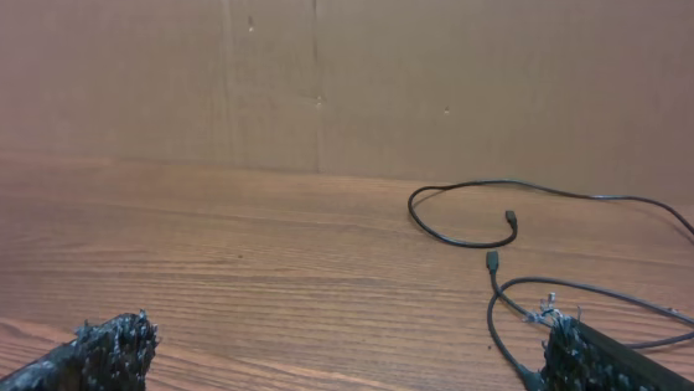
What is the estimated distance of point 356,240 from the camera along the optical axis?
475mm

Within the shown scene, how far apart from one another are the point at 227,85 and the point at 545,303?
53.0 centimetres

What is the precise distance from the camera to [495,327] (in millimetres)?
349

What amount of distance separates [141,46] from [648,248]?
2.480 ft

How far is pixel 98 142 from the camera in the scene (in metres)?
0.722

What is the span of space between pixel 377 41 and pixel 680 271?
45.2cm

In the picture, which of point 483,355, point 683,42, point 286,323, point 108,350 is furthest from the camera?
point 683,42

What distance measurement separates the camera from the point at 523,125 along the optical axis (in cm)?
56.5

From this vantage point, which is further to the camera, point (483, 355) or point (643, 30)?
point (643, 30)

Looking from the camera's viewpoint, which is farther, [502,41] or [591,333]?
[502,41]

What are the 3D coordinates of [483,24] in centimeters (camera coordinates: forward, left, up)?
(52.3, -18.2, 22.7)

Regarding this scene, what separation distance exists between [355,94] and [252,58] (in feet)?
0.544

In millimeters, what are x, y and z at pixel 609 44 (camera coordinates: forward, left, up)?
(503, -337, 194)

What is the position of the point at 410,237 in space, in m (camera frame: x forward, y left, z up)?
(0.480, -0.076, -0.050)

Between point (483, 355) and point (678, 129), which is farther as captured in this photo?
point (678, 129)

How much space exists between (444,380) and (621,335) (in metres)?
0.166

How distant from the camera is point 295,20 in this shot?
1.871 ft

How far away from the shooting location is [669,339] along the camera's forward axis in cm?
32.9

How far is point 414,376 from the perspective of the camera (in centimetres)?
30.4

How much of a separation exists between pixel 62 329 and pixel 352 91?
444 mm

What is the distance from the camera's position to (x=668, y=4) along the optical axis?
47.3 centimetres

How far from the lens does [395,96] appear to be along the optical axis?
1.920ft

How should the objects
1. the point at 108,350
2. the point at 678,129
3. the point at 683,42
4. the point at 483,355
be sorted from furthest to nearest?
the point at 678,129, the point at 683,42, the point at 483,355, the point at 108,350
